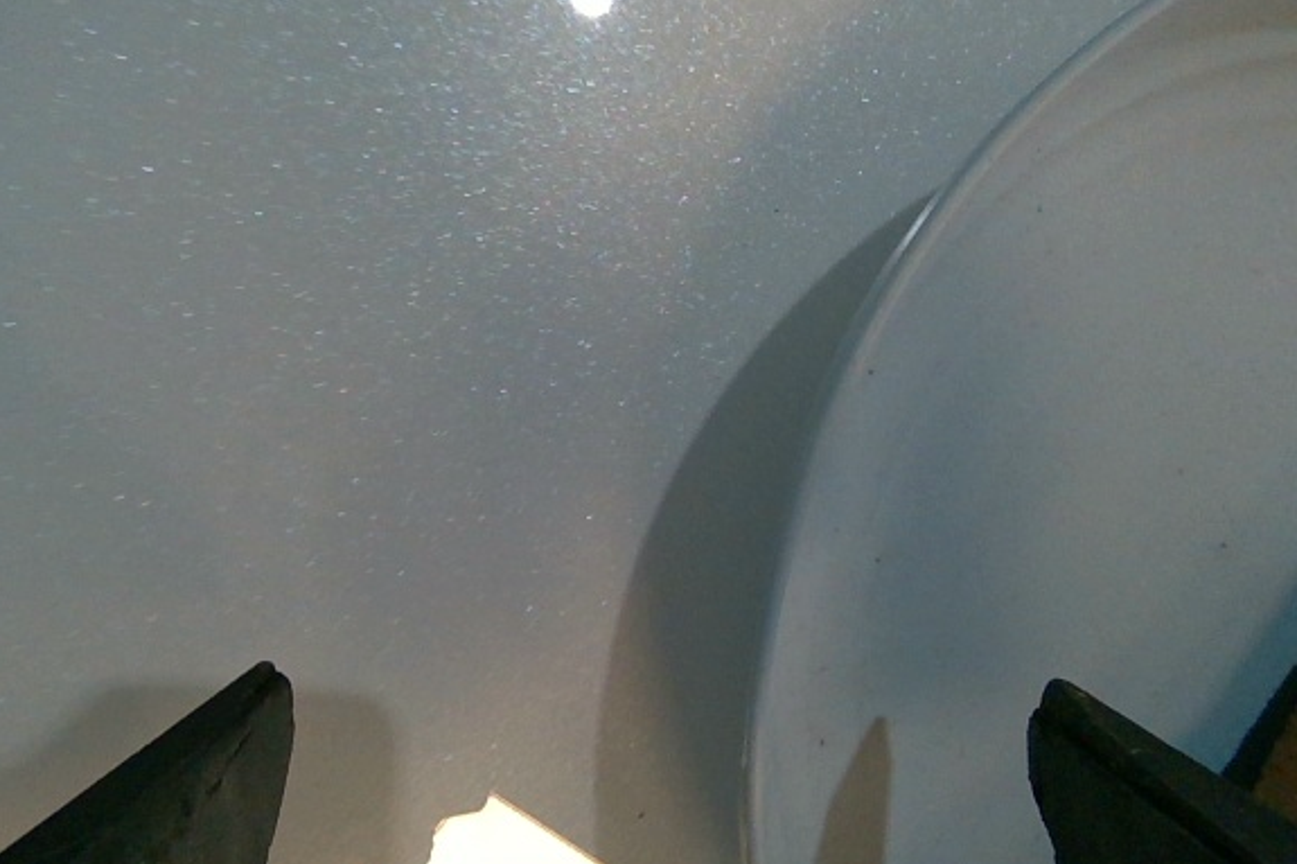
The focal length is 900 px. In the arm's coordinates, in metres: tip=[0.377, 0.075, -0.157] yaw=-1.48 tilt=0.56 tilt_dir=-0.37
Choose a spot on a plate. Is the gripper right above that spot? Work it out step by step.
Plate: at (1054, 468)
Spot straight below the gripper: (595, 666)
Gap right in the image ≈ 0.063 m
Gap up in the image ≈ 0.027 m
Image right, in the arm's axes = (cos(yaw), sin(yaw)) = (cos(-1.48), sin(-1.48)) = (0.091, -0.996)
Image up, in the arm's axes = (-sin(yaw), cos(yaw)) = (0.996, 0.091)
Move = gap right × image right + gap up × image up = 0.063 × (0.091, -0.996) + 0.027 × (0.996, 0.091) = (0.033, -0.060) m
Goal = tip + move = (0.377, 0.075) + (0.033, -0.060) = (0.410, 0.015) m
Length of the move = √(0.033² + (-0.060)²) = 0.068 m
Lined up (within 0.02 m)? 0.068 ≥ 0.02, so no
